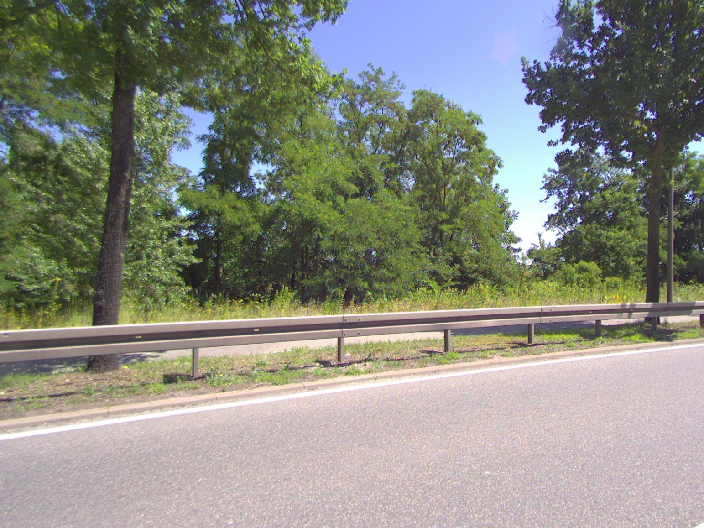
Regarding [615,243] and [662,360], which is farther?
[615,243]

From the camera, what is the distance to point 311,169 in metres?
18.1

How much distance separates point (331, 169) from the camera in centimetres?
1819

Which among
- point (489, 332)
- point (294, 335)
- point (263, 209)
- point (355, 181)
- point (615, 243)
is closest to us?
point (294, 335)

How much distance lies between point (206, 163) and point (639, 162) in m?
15.4

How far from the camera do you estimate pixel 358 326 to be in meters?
6.42

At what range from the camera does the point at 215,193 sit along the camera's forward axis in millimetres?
17020

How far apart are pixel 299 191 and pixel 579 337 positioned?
35.1 ft

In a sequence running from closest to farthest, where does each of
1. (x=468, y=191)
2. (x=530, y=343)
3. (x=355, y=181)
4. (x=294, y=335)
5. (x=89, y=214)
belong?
(x=294, y=335)
(x=530, y=343)
(x=89, y=214)
(x=355, y=181)
(x=468, y=191)

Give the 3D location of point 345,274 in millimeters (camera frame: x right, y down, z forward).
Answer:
(-242, 397, 16989)

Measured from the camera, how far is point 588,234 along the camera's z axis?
27293mm

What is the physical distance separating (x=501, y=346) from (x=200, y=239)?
1426cm

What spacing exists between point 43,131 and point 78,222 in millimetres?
8291

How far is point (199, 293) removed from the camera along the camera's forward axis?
60.2ft

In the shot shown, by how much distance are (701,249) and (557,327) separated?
29.7 metres

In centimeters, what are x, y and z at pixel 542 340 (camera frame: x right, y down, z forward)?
(357, 138, 821)

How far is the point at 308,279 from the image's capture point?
16550mm

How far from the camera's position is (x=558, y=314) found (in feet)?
27.2

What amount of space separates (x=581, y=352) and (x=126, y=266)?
38.8ft

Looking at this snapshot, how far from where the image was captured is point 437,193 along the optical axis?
26.2 m

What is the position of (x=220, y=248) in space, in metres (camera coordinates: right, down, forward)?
(-5.01, -0.55, 17.50)

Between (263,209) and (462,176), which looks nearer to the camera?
(263,209)

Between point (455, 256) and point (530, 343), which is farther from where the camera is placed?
point (455, 256)
